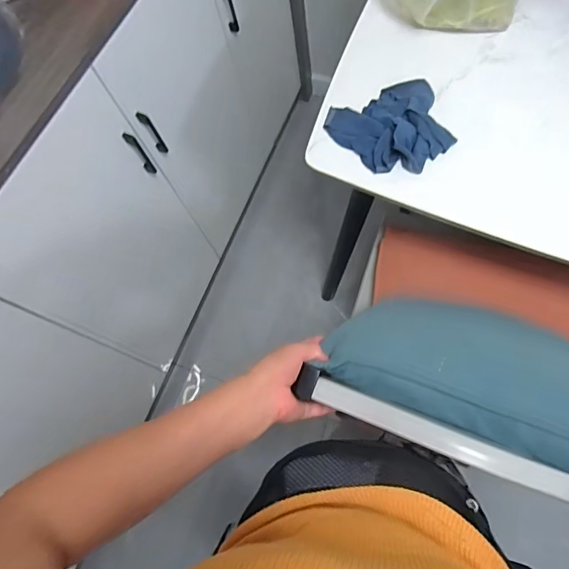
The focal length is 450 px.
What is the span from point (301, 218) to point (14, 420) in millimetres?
1002

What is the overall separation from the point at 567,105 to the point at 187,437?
32.46 inches

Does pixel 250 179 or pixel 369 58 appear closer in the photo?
pixel 369 58

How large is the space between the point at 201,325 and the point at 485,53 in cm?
108.8

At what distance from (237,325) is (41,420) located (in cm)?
62.6

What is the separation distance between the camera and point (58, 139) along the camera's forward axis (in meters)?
0.74

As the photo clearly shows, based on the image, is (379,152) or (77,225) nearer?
(379,152)

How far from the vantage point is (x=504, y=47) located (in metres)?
0.79

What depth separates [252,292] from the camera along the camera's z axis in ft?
5.15

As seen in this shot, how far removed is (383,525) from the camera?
0.40 meters

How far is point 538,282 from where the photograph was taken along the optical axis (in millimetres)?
917

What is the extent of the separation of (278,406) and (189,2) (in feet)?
2.83

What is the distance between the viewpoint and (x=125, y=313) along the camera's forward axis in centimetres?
106.7

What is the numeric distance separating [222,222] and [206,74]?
46.7 cm

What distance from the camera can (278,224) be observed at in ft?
5.14

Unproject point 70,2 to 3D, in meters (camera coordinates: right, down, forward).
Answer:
(-0.362, -0.485, 0.789)

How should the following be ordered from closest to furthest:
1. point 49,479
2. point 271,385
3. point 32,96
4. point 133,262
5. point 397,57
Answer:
point 49,479 → point 271,385 → point 32,96 → point 397,57 → point 133,262

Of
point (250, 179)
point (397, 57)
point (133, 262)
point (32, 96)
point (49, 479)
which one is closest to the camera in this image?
point (49, 479)

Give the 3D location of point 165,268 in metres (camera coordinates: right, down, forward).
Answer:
(-0.287, -0.043, 1.146)

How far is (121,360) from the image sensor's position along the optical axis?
1.11 meters

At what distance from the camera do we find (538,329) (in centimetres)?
64.8

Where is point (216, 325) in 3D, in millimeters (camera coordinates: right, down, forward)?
(-206, 124, 1463)

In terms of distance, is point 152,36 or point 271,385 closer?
point 271,385
